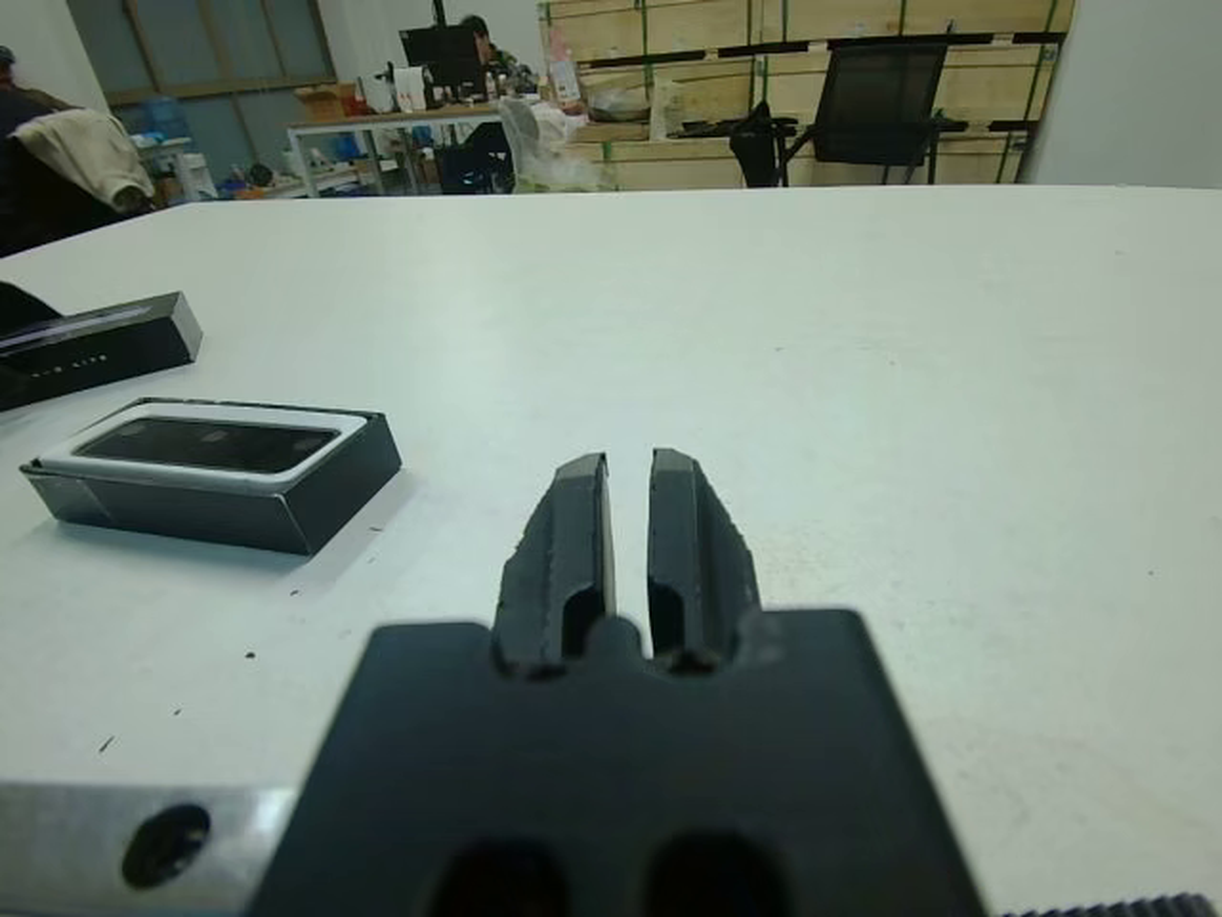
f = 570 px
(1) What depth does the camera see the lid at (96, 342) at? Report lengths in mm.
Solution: ~269 mm.
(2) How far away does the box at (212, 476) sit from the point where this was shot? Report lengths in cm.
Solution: ~15.9 cm.
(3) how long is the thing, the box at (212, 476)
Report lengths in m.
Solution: ~0.111 m.
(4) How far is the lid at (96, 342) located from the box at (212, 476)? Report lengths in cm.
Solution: ~19.1 cm.
